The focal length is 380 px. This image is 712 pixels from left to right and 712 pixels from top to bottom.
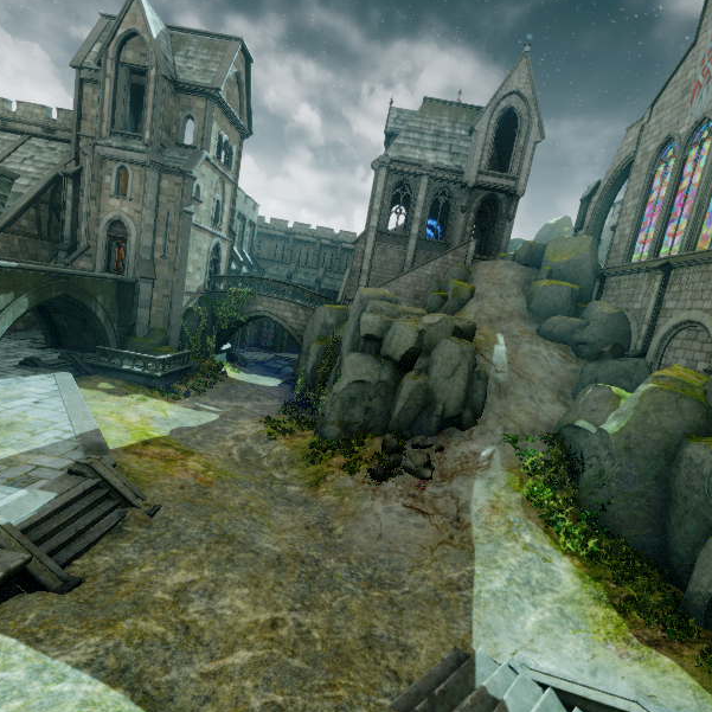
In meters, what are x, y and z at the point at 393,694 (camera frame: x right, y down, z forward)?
(0.70, 6.27, 6.88)

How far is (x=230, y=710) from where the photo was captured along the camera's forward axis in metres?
6.08

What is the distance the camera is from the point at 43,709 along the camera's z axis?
523cm

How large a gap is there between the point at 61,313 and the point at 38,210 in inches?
352

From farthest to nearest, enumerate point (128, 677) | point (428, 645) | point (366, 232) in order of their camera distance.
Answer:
point (366, 232) → point (428, 645) → point (128, 677)

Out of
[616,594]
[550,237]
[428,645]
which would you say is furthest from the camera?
[550,237]

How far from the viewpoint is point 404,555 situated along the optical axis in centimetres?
1123

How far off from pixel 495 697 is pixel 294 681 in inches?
144

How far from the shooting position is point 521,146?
94.0 ft

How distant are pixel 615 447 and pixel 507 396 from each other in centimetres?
506

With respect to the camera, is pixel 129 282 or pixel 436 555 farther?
pixel 129 282

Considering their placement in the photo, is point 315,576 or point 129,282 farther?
point 129,282

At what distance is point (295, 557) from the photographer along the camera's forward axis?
10095mm

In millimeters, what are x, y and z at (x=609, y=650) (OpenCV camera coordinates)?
(5687, 6614, 8284)

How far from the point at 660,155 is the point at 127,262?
32.8 m

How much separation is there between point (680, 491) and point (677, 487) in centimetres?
21

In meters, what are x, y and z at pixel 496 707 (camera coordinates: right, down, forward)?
(2.43, 6.05, 6.37)

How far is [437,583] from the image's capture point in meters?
10.1

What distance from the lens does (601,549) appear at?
436 inches

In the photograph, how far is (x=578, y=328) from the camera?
20439 mm

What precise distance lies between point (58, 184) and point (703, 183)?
38.2m

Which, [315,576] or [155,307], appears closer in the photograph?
[315,576]

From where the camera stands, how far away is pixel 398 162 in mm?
29928
